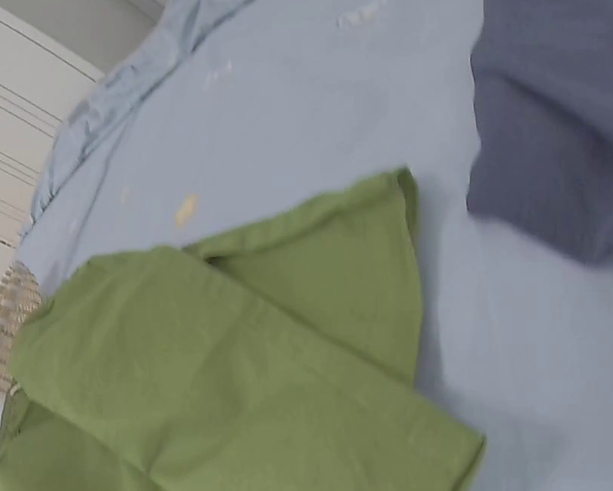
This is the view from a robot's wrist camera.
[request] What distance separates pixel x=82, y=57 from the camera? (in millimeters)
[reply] Around 1268 millimeters
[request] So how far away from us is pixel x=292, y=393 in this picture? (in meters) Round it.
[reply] Around 0.16 meters
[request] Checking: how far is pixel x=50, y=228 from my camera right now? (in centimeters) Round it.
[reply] Around 85 centimeters
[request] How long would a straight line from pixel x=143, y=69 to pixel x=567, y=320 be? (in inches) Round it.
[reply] Around 34 inches
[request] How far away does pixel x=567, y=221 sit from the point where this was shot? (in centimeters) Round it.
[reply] Around 14 centimeters
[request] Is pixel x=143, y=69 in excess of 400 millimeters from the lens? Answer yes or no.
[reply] Yes
